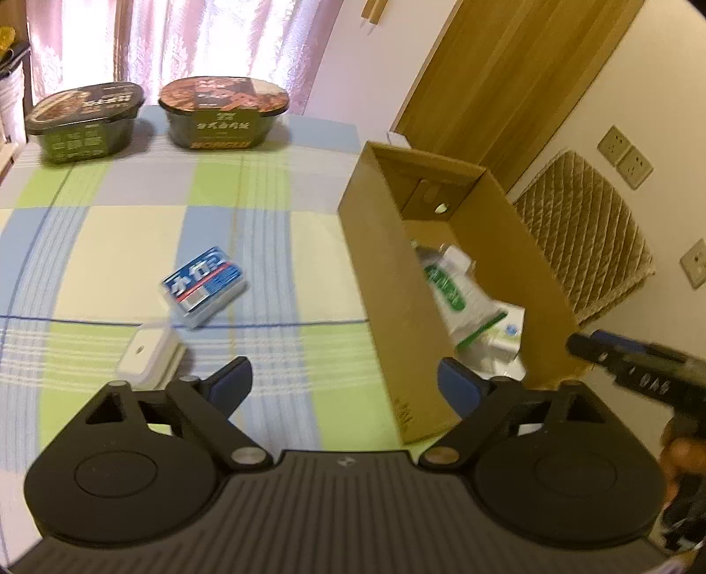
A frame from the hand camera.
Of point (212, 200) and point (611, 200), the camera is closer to point (212, 200).
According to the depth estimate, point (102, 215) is 34.3 centimeters from the camera.
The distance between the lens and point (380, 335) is 37.1 centimeters.
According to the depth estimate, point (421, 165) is 43.5 centimeters from the camera.
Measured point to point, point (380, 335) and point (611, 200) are 72.5 centimeters apart.
